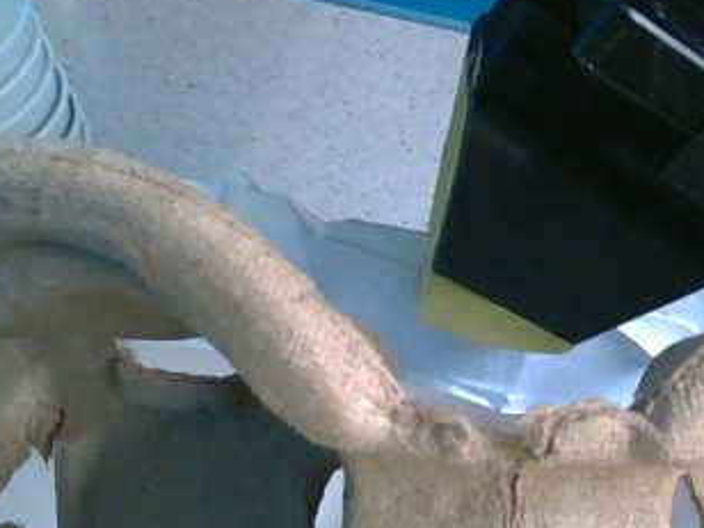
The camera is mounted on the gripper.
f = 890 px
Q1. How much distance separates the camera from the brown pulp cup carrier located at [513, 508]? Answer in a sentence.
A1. The brown pulp cup carrier located at [513, 508] has a depth from the camera of 6.9 cm.

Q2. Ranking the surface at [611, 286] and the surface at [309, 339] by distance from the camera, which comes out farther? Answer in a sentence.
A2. Comparing the surface at [309, 339] and the surface at [611, 286], the more distant object is the surface at [611, 286].

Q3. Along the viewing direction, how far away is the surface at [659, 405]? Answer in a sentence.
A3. From where the picture was taken, the surface at [659, 405] is about 6.5 cm away.

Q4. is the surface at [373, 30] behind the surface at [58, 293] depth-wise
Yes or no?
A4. Yes

